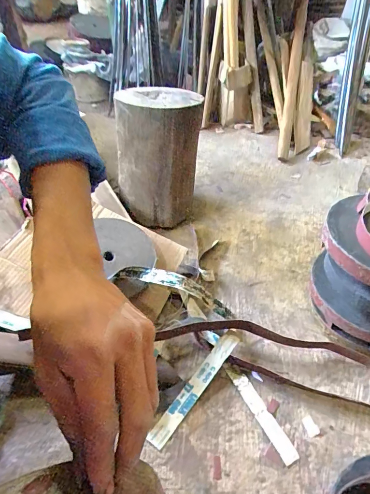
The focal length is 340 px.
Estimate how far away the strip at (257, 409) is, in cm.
57.1
